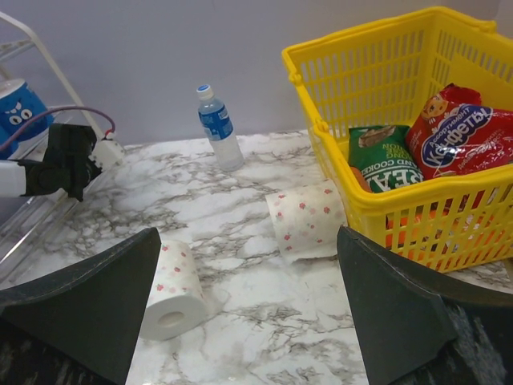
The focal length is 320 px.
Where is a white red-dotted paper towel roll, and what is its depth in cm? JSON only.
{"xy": [307, 214], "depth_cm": 49.5}
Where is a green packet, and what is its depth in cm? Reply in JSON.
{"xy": [378, 152], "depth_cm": 58.2}
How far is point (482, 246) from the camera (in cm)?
41.6
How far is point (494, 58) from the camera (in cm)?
47.9
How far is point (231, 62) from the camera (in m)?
0.746
